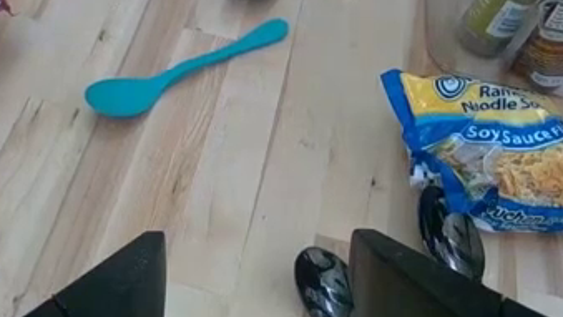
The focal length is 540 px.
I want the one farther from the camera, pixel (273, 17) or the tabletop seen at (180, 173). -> I think pixel (273, 17).
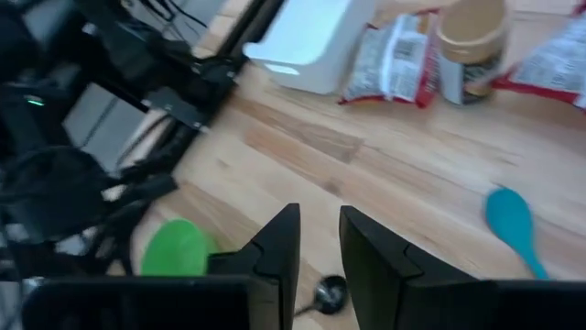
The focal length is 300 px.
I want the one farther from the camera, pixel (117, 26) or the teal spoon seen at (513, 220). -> I think pixel (117, 26).
